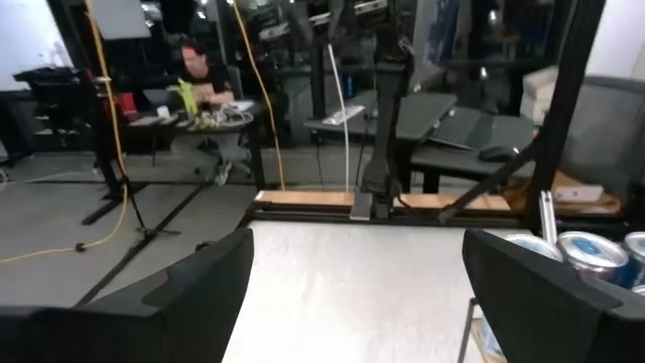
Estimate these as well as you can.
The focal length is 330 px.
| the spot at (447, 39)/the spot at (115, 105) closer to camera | the spot at (447, 39) |
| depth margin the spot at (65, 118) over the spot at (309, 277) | 5.2 ft |
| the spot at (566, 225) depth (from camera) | 2.6 ft |
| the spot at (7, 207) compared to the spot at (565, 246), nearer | the spot at (565, 246) |
